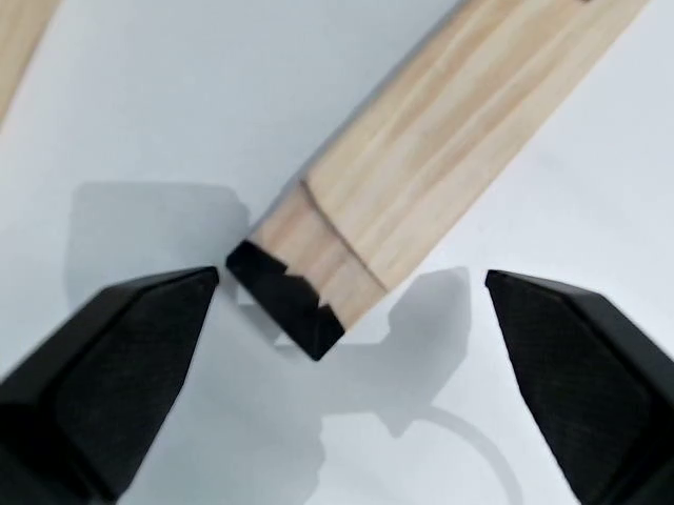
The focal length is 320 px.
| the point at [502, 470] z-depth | 12 cm |
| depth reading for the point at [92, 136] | 11 cm |
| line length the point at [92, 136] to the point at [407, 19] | 11 cm |
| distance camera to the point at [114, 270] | 11 cm |
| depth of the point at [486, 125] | 11 cm |
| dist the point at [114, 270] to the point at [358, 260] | 8 cm |
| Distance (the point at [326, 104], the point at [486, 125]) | 5 cm |
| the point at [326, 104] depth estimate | 11 cm |
